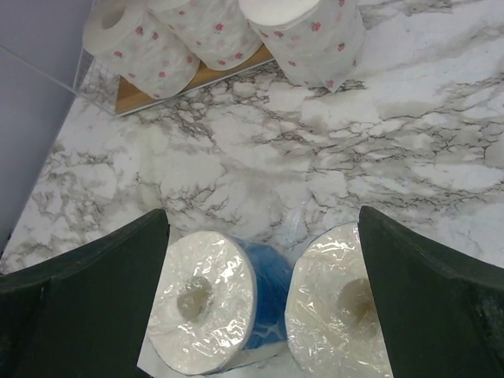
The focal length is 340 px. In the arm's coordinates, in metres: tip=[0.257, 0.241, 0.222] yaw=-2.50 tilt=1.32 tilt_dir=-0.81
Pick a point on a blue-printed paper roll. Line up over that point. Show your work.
Blue-printed paper roll: pixel (218, 310)
Going straight down, the gripper lands at: (332, 254)
Offset right in the image ≈ -0.093 m
Offset up in the image ≈ -0.034 m
Image right, in the arm's axes = (cos(yaw), sin(yaw)) = (cos(-2.50), sin(-2.50)) = (-0.801, -0.598)
Image up, in the arm's axes = (-sin(yaw), cos(yaw)) = (0.598, -0.801)
Move = offset right × image right + offset up × image up = -0.093 × (-0.801, -0.598) + (-0.034) × (0.598, -0.801) = (0.054, 0.083) m
Target = tip + move = (0.257, 0.241) + (0.054, 0.083) = (0.311, 0.324) m
Distance to move = √(0.054² + 0.083²) = 0.099 m
Lined up before the move (within 0.02 m)? 0.099 ≥ 0.02, so no
